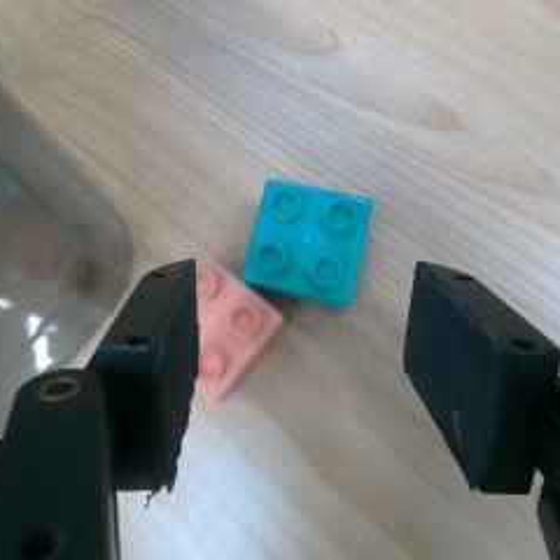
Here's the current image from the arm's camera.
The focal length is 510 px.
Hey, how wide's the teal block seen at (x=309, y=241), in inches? 1.2
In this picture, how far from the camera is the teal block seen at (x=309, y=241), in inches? 5.7
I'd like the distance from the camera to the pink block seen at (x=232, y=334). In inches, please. 5.6
